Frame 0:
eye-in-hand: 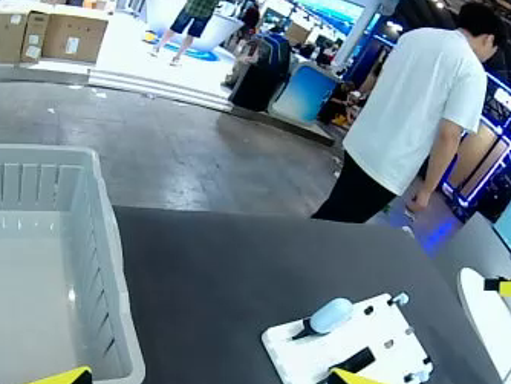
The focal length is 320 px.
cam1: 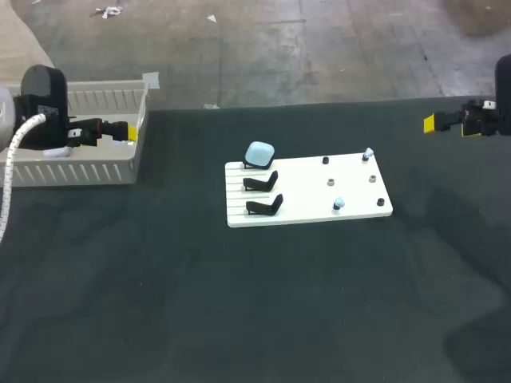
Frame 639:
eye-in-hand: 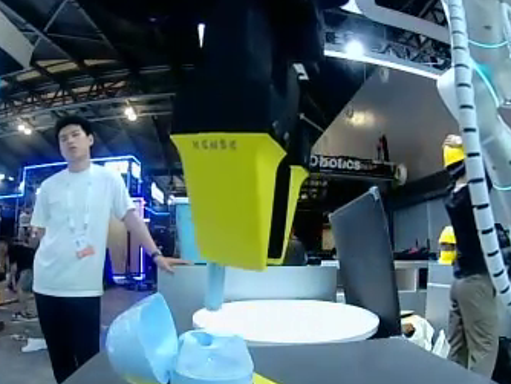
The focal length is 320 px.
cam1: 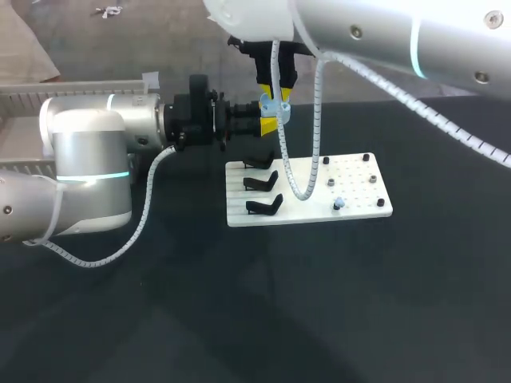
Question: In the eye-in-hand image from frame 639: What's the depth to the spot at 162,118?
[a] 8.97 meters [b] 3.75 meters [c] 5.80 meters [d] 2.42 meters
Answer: c

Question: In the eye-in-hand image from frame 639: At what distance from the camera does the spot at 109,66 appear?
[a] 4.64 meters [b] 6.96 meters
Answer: a

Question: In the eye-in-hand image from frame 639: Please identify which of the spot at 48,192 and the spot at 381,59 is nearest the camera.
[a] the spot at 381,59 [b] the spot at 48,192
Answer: b

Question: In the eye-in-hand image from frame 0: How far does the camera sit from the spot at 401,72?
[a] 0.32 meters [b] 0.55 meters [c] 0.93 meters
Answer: c

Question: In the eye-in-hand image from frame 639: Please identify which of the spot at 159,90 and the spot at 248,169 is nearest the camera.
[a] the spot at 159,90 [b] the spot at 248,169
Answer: b

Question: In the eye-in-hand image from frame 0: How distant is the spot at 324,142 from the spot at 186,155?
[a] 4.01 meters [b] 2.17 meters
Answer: b

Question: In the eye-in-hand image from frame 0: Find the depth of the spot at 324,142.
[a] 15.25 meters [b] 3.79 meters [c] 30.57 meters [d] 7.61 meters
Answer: b

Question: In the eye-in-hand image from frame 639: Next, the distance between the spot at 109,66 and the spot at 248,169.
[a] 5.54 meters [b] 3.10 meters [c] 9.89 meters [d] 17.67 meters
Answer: a

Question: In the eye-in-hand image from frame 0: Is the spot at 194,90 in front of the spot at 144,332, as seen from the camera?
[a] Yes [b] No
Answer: b

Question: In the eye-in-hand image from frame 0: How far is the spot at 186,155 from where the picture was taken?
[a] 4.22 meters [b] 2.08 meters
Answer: b

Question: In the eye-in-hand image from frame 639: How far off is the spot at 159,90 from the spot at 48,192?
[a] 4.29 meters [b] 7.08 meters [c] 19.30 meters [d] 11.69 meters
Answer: a

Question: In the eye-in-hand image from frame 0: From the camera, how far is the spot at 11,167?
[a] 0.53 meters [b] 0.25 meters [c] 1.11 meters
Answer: b

